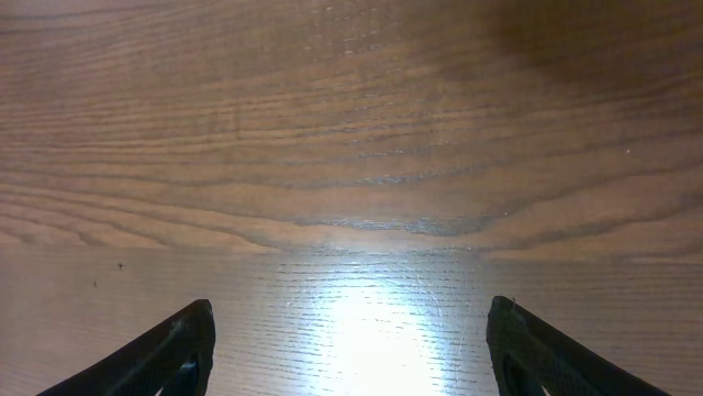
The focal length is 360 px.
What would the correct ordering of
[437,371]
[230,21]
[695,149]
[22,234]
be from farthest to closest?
[22,234] > [230,21] > [437,371] > [695,149]

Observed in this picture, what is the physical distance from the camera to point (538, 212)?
8.14 inches

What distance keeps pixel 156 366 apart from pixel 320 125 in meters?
0.193

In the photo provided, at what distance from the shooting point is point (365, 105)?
232 millimetres

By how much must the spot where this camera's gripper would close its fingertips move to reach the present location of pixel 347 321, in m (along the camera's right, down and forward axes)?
(0.000, 0.054, 0.157)

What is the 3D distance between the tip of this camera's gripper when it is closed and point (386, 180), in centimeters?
14.8

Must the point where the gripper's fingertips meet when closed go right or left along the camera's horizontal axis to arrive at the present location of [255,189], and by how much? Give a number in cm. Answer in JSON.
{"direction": "left", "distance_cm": 6.9}

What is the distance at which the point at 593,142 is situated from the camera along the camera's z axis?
0.195 meters

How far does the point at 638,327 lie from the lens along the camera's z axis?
0.197 m

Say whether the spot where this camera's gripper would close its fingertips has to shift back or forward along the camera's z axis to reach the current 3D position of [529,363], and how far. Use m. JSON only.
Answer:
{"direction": "back", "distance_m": 0.023}

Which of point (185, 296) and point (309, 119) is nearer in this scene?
point (309, 119)

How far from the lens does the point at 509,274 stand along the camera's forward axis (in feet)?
0.706

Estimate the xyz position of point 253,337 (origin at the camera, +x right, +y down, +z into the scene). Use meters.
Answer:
(-0.074, 0.110, 0.278)

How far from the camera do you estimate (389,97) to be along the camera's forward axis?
0.745ft

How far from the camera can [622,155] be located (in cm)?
19.1

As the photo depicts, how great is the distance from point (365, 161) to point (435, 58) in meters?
0.076

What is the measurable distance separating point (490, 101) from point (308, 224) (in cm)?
14.3

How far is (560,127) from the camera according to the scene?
0.199 metres

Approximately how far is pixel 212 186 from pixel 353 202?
4.50 inches

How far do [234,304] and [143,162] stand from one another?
0.140m

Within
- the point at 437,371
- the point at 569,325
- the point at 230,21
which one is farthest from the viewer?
the point at 230,21

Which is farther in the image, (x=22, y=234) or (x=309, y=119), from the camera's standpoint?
(x=22, y=234)

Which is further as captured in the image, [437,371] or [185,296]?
[185,296]

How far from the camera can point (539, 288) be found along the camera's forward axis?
21.0cm

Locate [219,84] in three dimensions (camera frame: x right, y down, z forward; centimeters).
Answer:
(-9.6, -8.3, 26.5)

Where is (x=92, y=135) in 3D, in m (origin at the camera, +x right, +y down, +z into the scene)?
(-0.225, -0.053, 0.310)

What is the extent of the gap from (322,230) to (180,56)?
174 mm
